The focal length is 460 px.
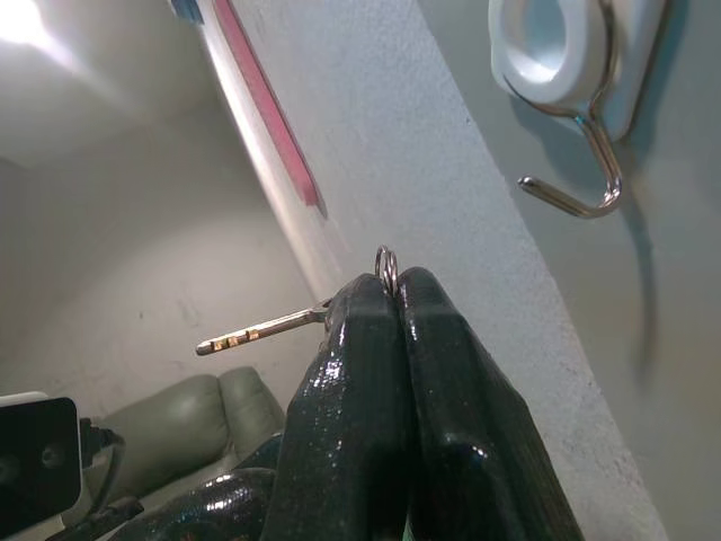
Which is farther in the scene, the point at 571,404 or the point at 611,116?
the point at 571,404

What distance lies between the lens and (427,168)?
8.22 inches

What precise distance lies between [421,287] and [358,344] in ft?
0.07

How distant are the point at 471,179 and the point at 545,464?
0.13 metres

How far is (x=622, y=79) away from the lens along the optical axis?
0.08m

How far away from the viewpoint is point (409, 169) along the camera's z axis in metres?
0.23

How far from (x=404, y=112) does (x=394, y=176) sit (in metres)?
0.05

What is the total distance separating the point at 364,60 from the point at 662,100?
176 millimetres

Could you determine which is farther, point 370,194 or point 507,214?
point 370,194

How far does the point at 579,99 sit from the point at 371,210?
250mm

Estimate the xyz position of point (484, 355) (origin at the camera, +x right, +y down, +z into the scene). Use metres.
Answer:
(0.019, 0.013, 0.068)

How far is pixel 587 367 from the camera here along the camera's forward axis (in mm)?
144

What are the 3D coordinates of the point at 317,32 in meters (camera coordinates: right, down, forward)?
(-0.028, -0.151, 0.293)

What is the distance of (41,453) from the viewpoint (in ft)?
0.49

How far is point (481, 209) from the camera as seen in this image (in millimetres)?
174

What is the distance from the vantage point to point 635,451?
0.14 metres

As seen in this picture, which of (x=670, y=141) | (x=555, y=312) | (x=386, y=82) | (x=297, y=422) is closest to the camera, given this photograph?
(x=297, y=422)

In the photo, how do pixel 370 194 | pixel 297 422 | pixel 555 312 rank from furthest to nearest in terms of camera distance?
pixel 370 194, pixel 555 312, pixel 297 422

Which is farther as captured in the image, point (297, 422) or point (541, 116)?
point (541, 116)

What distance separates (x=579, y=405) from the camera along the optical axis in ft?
0.53

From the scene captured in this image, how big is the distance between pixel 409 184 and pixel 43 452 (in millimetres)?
190

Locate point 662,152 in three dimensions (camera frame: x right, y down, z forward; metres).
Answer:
(0.057, -0.021, 0.086)

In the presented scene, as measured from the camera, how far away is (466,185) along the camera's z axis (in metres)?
0.18
